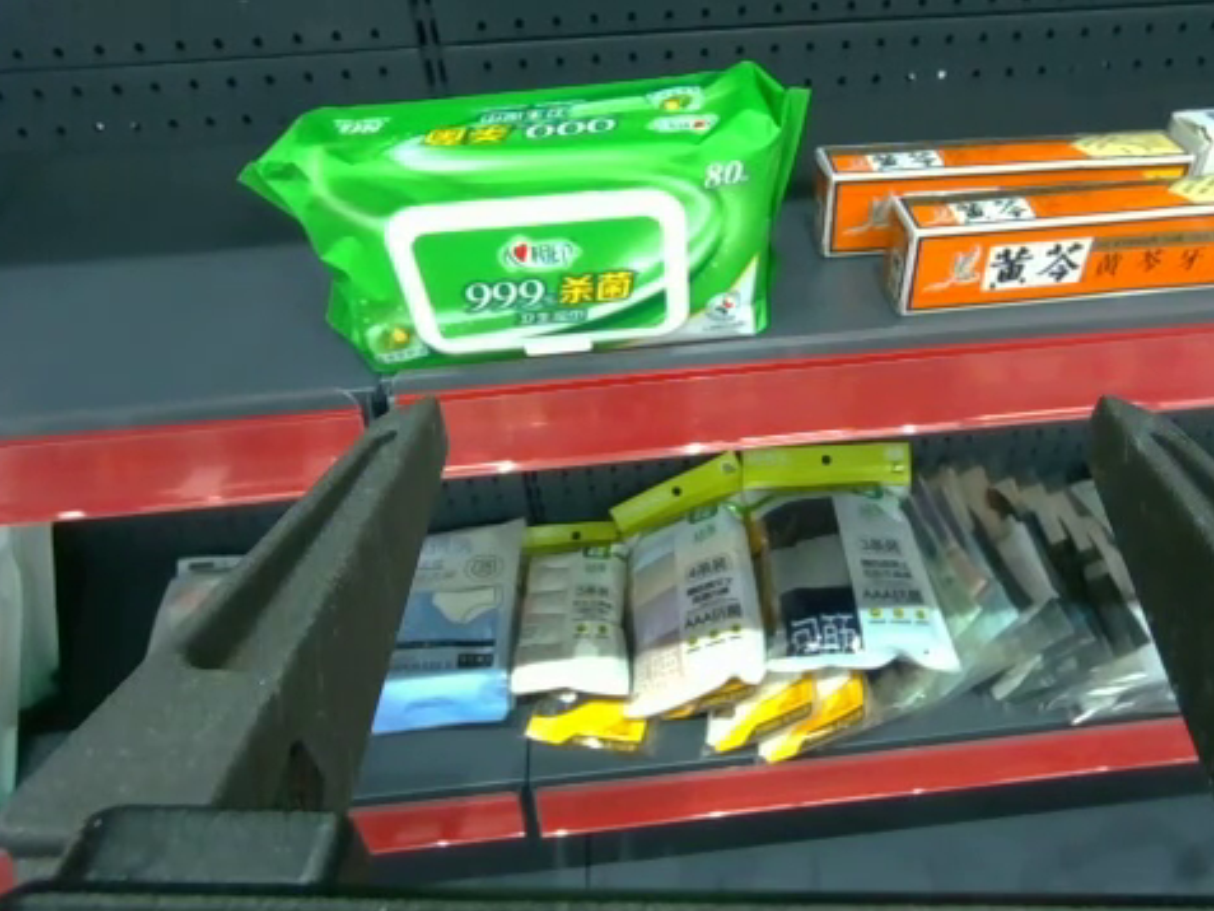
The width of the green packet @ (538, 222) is 0.109 m.
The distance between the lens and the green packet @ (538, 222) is 0.316 m.
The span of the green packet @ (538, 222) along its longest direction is 0.188 m.
